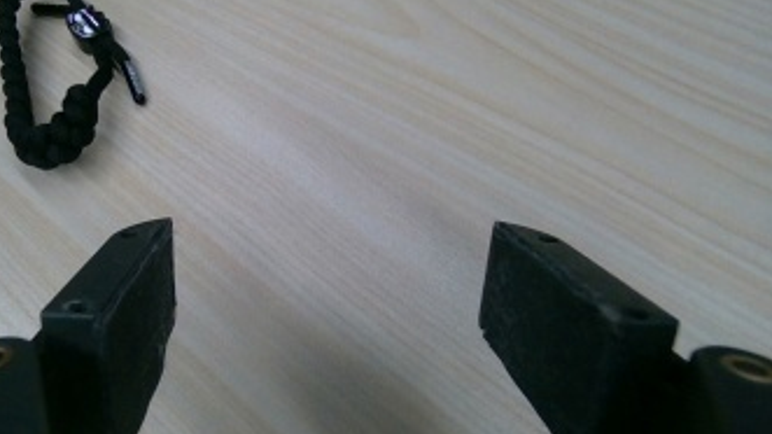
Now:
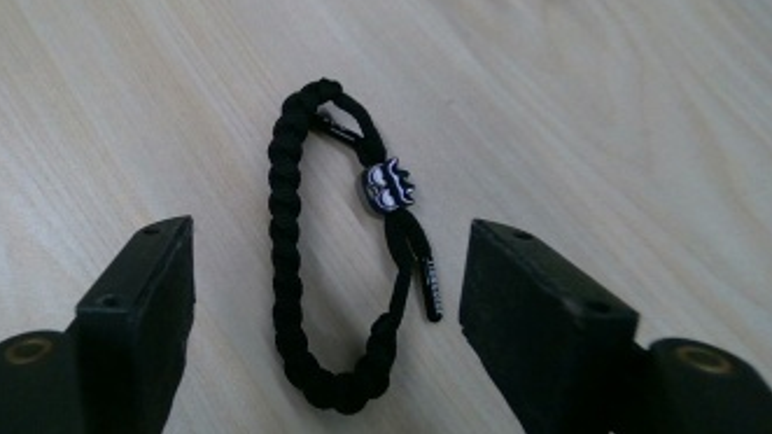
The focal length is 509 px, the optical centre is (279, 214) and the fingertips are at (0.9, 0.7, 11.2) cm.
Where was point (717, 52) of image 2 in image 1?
out of view
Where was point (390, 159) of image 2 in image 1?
[83, 4]
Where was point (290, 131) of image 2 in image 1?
[5, 2]
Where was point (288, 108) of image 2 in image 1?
out of view
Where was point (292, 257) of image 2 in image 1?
[20, 83]
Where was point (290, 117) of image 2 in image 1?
out of view
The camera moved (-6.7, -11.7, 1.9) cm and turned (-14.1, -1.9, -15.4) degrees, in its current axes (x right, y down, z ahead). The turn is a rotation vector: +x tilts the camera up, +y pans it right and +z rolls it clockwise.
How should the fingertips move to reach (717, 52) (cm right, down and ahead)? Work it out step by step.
Same point in image 1: out of view, so can't triangulate
Depth: about 15.4 cm
Right of the camera = (x - centre x) * depth / focal length = (717 - 279) * 15.4 / 509 = 13.3 cm
Down from the camera = (y - centre y) * depth / focal length = (52 - 214) * 15.4 / 509 = -4.9 cm
Offset = (right, down, depth) - fingertips = (13.3, -4.9, 15.4) - (0.9, 0.7, 11.2) = (12.4, -5.6, 4.2) cm
Would closing now pinch that exact spot? no
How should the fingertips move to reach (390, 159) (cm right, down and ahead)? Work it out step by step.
Same point in image 1: (83, 4)
Lens distortion: small
Without the rotation = (83, 4) rotated by (14.1, 1.9, 15.4) degrees = (162, -211)
Shift in y = -211 - 159 = -370 px
Pixels from centre = -211 - 214 = -425 px
Depth = (focal length * move down - pixels from centre * move ahead) / shift = (509 * (-11.7) - (-425) * 1.9) / (-370) = (-5955.3 - (-807.5)) / (-370) = -5147.8 / (-370) = 13.9 cm
Right of the camera = (x - centre x) * depth / focal length = (390 - 279) * 13.9 / 509 = 3.0 cm
Down from the camera = (y - centre y) * depth / focal length = (159 - 214) * 13.9 / 509 = -1.5 cm
Offset = (right, down, depth) - fingertips = (3.0, -1.5, 13.9) - (0.9, 0.7, 11.2) = (2.1, -2.2, 2.7) cm
Would closing now pinch that exact spot? no
